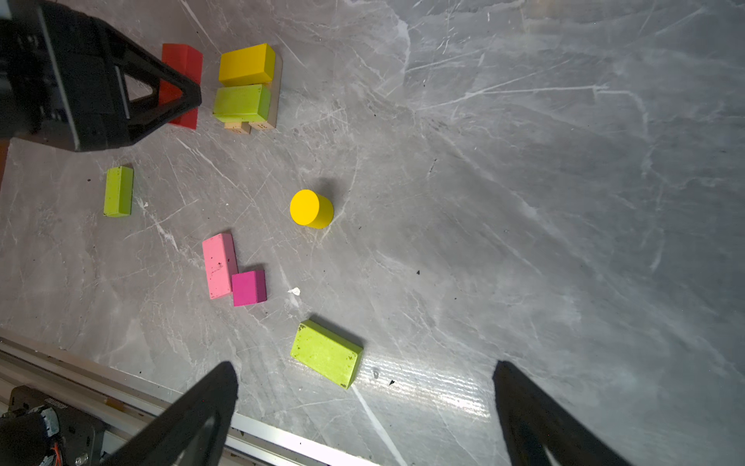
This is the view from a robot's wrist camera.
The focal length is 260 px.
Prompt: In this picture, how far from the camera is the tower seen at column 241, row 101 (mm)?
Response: Roughly 269 mm from the viewpoint.

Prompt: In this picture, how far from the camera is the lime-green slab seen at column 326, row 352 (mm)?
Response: Roughly 226 mm from the viewpoint.

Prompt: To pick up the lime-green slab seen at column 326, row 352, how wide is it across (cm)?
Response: Probably around 3.3 cm.

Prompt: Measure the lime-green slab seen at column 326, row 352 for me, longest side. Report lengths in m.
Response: Best guess, 0.061 m.

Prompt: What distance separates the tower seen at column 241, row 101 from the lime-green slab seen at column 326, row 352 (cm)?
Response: About 24.4 cm apart.

